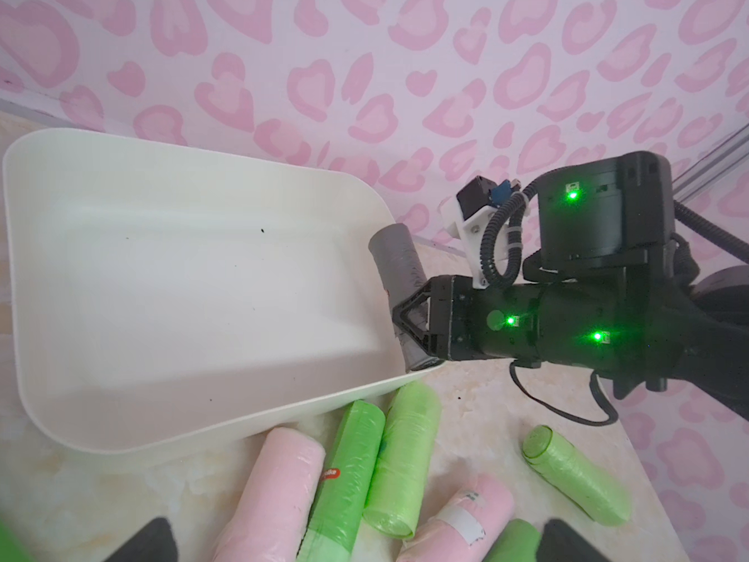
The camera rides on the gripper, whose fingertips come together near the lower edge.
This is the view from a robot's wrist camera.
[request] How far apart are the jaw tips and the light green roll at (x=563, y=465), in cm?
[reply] Approx. 44.8 cm.
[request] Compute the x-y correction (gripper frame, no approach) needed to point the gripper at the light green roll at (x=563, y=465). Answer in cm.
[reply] Right 25.0 cm and down 25.6 cm.
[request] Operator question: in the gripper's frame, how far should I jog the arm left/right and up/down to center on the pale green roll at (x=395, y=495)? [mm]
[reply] Right 33 mm and down 173 mm.
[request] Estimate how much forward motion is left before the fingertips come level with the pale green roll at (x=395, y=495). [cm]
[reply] Approx. 15.8 cm.
